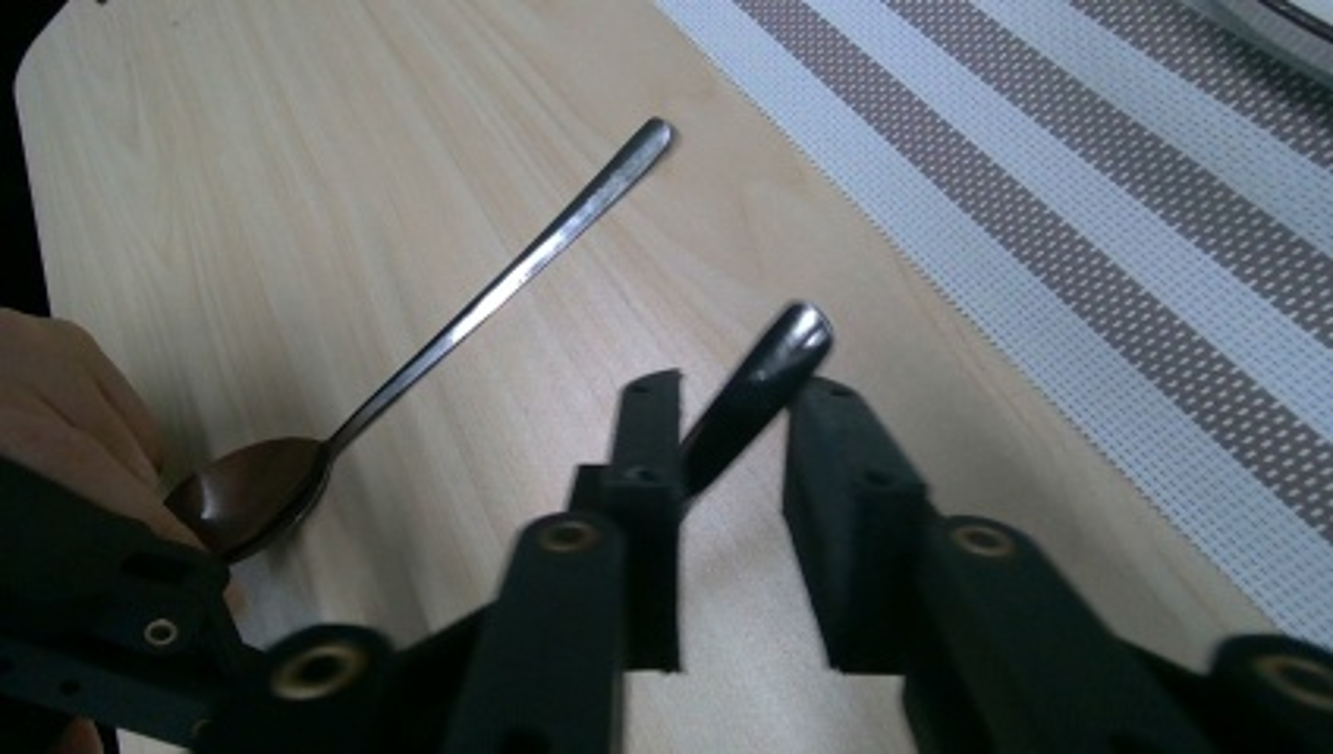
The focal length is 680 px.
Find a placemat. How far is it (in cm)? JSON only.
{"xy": [1076, 149], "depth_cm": 13.4}
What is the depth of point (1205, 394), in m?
0.116
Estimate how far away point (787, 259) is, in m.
0.154
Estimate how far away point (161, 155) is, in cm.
27.7
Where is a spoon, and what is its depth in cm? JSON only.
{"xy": [246, 497], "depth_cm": 19.4}
